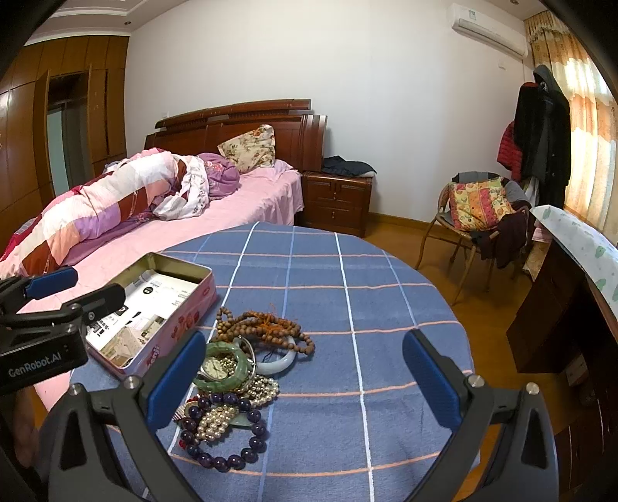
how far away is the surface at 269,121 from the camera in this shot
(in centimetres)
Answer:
Approx. 173.4 centimetres.
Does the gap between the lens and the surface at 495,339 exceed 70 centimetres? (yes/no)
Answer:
Yes.
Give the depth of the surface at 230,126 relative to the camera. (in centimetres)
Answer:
Approx. 180.7 centimetres.
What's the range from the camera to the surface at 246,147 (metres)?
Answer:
Approx. 1.671 metres.
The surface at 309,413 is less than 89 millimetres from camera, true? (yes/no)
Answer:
No.
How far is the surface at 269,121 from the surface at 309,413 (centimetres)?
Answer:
Approx. 206.6 centimetres.
